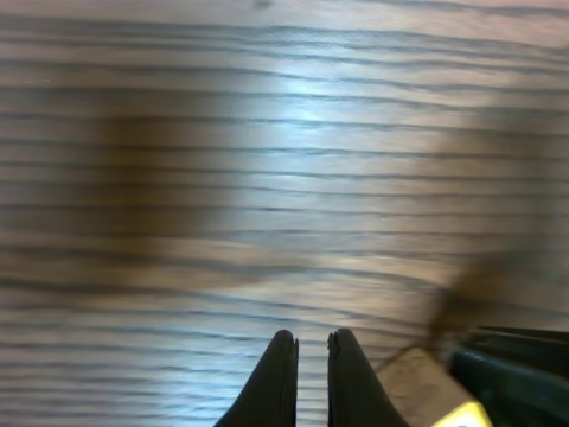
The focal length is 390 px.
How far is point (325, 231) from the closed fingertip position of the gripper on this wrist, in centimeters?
3.7

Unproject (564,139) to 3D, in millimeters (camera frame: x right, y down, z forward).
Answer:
(99, -26, 129)

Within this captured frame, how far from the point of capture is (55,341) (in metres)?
0.108

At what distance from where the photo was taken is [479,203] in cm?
12.7

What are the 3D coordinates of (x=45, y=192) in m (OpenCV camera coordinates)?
(-0.060, -0.005, 0.100)

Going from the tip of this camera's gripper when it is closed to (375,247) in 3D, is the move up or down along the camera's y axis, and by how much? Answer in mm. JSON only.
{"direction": "up", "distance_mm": 23}

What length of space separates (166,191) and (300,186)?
0.122 feet

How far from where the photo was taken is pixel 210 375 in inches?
4.68

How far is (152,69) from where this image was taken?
10.0 centimetres

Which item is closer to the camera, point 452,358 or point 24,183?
point 24,183

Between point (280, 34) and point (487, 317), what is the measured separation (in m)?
0.120

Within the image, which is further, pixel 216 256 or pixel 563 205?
pixel 563 205

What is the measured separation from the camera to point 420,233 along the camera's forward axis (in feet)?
0.408

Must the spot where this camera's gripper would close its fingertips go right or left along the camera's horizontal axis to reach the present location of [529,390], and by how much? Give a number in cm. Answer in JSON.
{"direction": "right", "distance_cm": 5.8}

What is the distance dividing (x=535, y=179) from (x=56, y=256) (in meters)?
0.152

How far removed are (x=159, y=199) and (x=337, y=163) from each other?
0.051 m

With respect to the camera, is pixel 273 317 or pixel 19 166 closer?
pixel 19 166

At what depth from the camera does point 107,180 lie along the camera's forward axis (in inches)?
4.04

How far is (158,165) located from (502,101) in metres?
0.109

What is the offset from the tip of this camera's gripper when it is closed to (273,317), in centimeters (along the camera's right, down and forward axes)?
(-0.8, -0.2, 2.4)

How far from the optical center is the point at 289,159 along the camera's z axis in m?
0.111

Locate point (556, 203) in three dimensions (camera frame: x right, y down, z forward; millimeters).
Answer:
(99, -4, 134)

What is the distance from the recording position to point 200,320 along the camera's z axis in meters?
0.115

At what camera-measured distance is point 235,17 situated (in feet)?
0.333

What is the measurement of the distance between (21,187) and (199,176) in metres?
0.043
